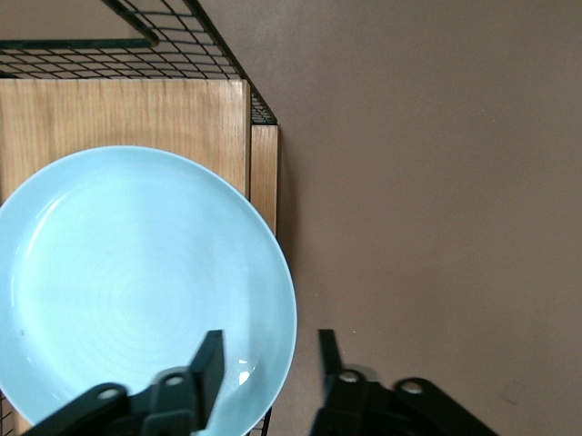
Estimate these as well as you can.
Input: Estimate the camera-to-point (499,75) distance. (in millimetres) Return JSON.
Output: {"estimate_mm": 332}
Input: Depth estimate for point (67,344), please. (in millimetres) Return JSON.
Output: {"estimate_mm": 213}
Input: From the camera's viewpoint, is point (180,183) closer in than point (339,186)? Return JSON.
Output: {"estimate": true}
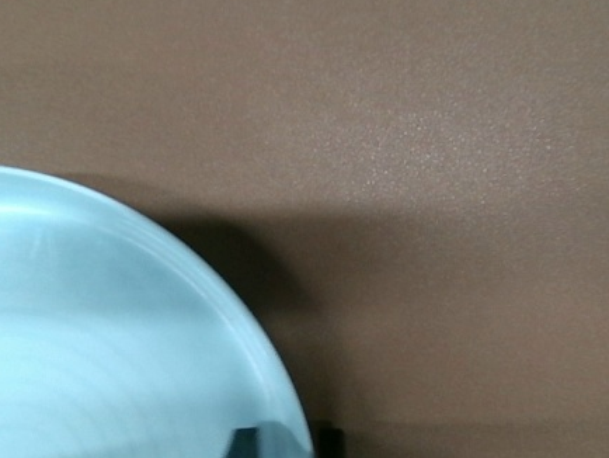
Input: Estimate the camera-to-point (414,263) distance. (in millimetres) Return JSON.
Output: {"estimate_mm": 155}
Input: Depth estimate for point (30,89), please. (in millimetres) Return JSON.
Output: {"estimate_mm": 158}
